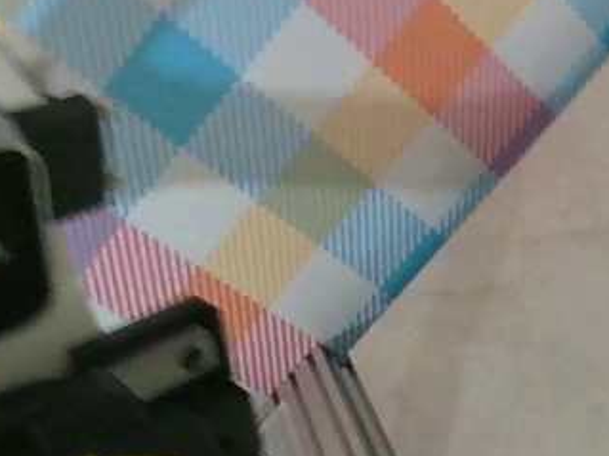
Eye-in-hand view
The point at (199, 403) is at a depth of 18.4 cm.
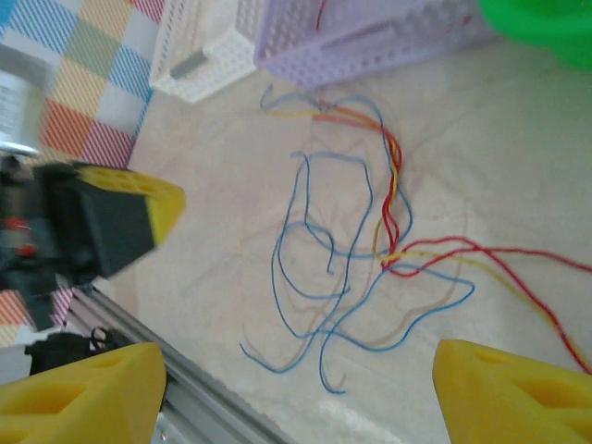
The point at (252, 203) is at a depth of 47.2 cm.
